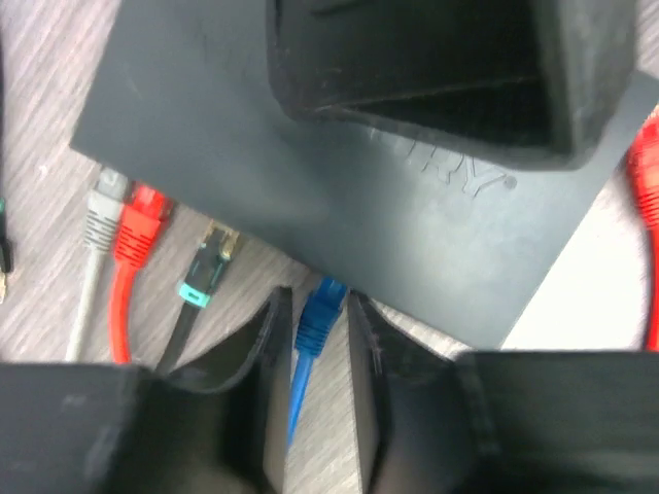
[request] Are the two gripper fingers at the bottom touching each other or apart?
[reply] Apart, with a gap between them
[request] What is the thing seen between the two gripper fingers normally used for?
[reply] It is a network cable, normally used to connect devices to a wired network.
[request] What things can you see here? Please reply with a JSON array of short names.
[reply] ["blue cable with plug", "red cables with plugs", "grey cable with plug", "black cable with plug", "flat dark grey panel", "black gripper fingers", "wood-grain surface"]
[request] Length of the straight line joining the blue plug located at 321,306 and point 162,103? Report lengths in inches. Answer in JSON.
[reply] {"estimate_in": 3.4}
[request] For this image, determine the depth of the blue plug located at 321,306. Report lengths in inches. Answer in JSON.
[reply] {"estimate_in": 5.8}
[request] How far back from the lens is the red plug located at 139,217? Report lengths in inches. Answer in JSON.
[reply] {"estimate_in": 5.6}
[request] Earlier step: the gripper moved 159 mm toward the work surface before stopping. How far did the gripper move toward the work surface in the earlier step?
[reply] 159 mm
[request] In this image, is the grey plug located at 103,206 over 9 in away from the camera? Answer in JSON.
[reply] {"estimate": false}
